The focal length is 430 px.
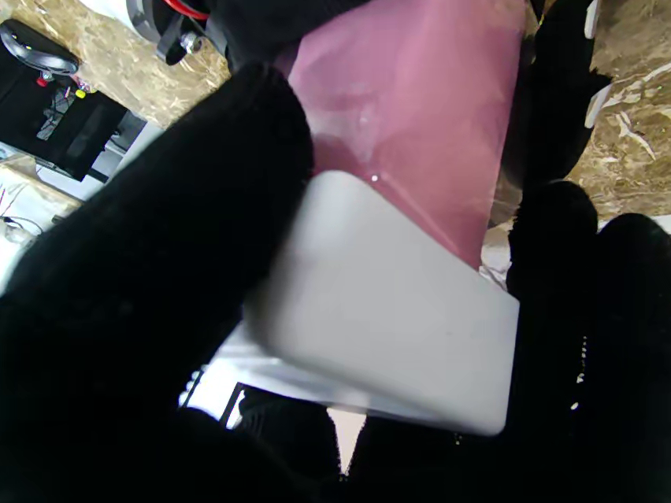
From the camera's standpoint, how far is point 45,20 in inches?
24.10

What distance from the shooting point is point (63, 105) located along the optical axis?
2.351 meters

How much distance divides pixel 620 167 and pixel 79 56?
0.739 m

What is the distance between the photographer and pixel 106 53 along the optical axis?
0.632 m

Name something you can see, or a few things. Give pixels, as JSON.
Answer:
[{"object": "lid", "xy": [379, 314]}]

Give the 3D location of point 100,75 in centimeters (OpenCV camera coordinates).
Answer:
(-36.1, -27.1, 70.1)

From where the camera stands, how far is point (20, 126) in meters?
2.295

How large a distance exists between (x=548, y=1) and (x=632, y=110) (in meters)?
0.131

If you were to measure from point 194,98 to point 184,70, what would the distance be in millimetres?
58

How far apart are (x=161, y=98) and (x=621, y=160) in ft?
2.073

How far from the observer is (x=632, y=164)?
404 mm

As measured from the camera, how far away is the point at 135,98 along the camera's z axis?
0.726 metres

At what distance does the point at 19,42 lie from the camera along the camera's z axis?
2.140 ft

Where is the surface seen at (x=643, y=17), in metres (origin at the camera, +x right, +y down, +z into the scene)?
(0.214, -0.163, 0.280)

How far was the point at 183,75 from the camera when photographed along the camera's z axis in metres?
0.603
